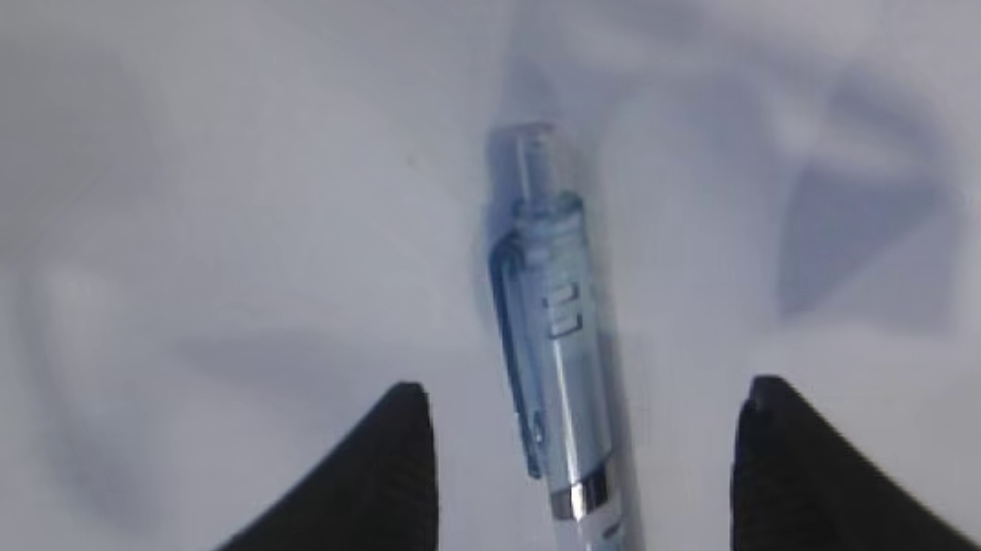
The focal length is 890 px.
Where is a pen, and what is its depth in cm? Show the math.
Position in the image: (539, 266)
Endpoints: (517, 412), (607, 399)
Size in pixels = sqrt((607 - 517)^2 + (412 - 399)^2) = 91 px
Real size ≈ 1.4 cm
Depth = focal length * real size / size in pixels = 890 * 1.4 / 91 = 13.7 cm
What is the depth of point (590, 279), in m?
0.133
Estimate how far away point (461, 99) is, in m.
0.131
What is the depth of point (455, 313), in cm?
14.3
